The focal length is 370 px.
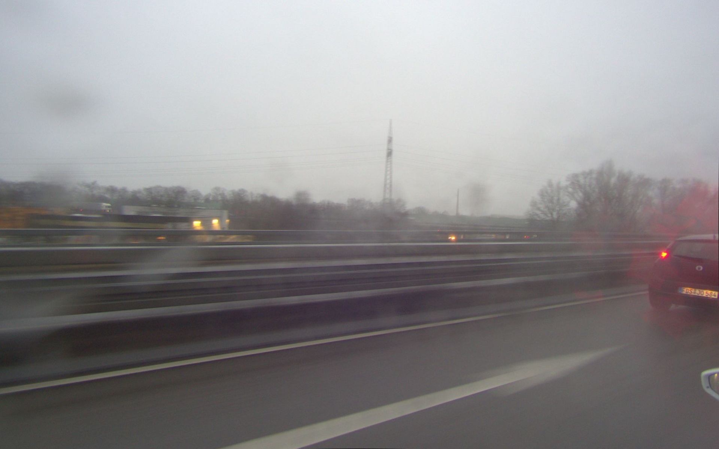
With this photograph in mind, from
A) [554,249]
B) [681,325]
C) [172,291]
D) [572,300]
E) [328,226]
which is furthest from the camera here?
[328,226]

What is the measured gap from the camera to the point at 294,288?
219 inches

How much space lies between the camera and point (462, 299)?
6934 mm

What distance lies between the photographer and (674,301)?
5528 mm

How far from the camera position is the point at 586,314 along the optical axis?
6.18m

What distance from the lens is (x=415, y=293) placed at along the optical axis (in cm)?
743

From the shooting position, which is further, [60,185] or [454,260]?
[60,185]

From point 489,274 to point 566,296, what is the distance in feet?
5.40

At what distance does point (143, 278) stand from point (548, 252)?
30.6 feet

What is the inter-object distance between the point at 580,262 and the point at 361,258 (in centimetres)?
641

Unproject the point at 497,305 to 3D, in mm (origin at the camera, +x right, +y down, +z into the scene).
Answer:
(2523, 1413, 6886)

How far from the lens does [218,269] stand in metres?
5.74

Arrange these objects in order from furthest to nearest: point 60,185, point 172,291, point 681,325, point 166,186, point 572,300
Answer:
1. point 60,185
2. point 166,186
3. point 572,300
4. point 681,325
5. point 172,291

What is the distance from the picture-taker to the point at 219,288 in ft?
16.5

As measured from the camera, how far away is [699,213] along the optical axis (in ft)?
17.6

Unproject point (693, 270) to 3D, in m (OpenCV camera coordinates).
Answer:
(4.84, 0.61, 5.38)

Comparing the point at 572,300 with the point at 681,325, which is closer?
the point at 681,325

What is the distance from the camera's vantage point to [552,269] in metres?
8.65

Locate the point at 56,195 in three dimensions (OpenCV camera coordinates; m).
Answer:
(-33.34, -3.32, 40.20)

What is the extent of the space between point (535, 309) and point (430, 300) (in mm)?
1761

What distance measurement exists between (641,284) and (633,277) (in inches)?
5.8

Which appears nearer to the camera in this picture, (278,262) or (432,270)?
(278,262)

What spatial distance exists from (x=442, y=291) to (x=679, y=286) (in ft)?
12.0
